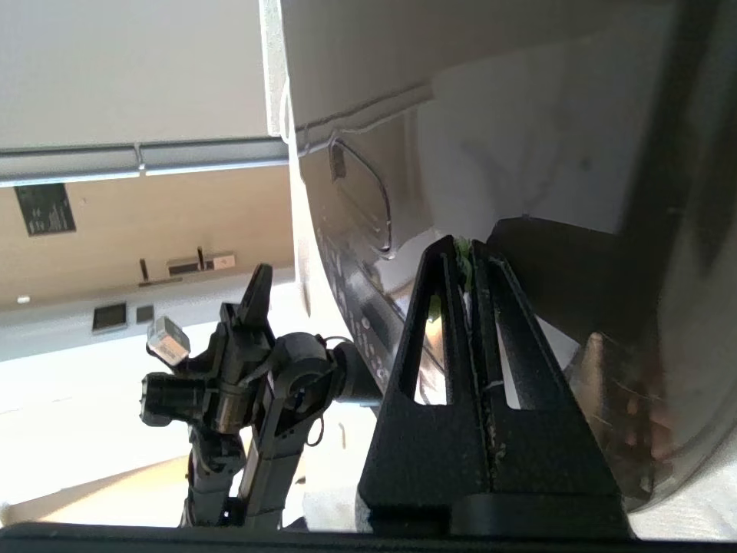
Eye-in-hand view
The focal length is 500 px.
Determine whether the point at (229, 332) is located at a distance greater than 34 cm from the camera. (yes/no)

Yes

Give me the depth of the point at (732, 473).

26.8 cm

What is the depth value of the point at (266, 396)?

62.3 cm

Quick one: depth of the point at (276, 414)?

61.6 cm

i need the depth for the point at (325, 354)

63.0 cm

